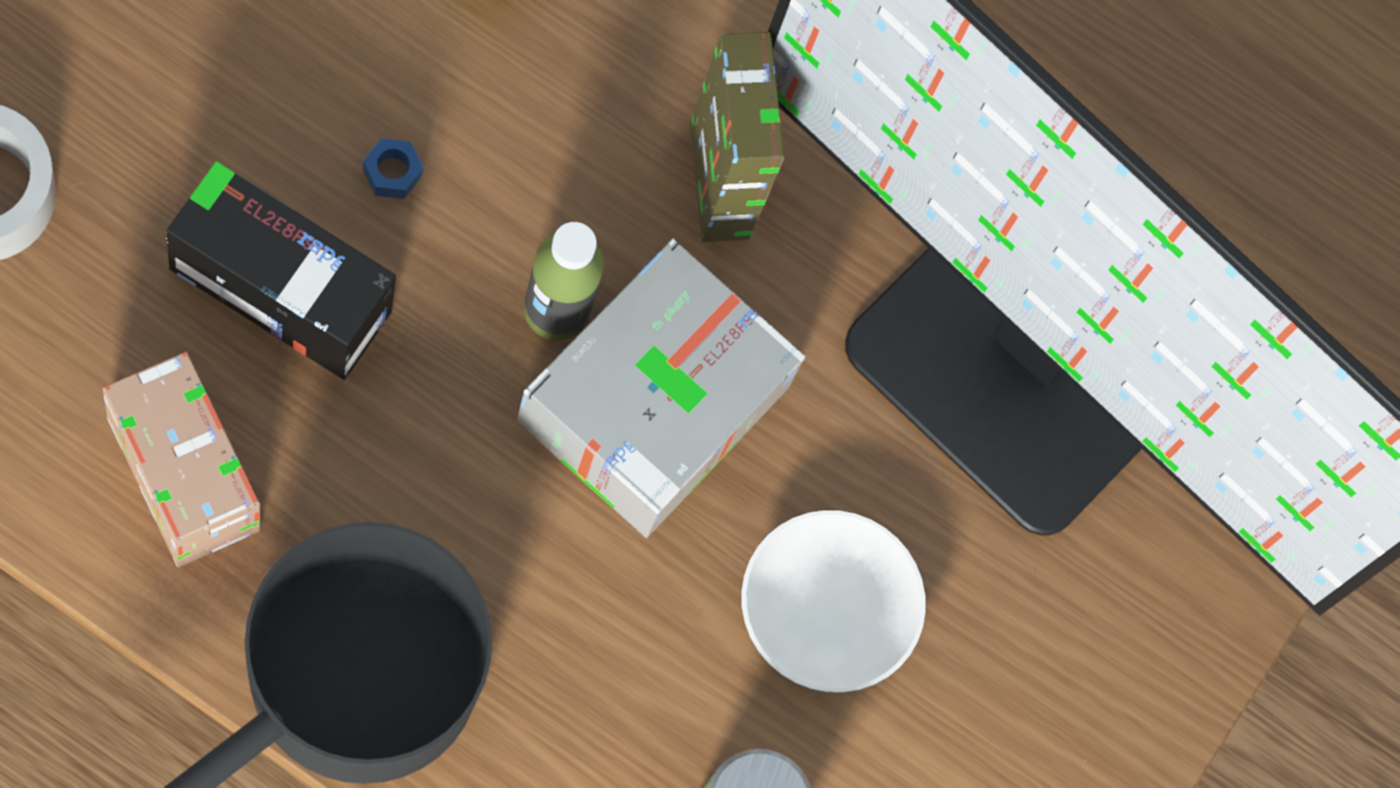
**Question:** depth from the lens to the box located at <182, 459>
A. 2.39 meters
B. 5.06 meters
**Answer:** A

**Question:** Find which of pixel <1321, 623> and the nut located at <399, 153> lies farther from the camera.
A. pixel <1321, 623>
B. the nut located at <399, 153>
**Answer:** A

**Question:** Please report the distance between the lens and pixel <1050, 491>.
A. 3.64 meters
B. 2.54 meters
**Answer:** B

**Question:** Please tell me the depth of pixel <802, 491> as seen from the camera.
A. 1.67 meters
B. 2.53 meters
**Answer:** B

